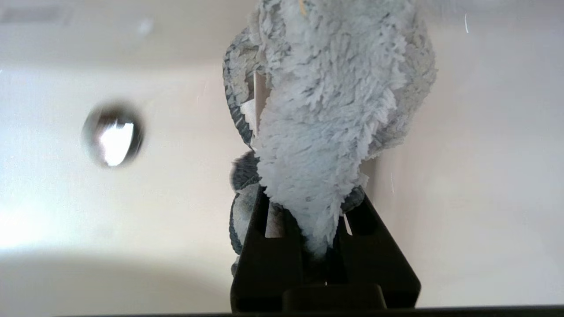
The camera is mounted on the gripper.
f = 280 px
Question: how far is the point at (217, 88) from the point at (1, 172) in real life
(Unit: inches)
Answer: It's about 12.5in.

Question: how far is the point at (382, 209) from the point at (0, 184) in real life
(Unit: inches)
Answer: It's about 18.0in.

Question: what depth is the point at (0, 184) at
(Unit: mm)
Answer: It's 357mm away.

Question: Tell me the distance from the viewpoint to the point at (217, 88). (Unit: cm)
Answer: It's roughly 27.4cm from the lens.

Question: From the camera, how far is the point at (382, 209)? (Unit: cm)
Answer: The point at (382, 209) sits about 22.0cm away.

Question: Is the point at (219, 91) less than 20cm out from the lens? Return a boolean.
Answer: False

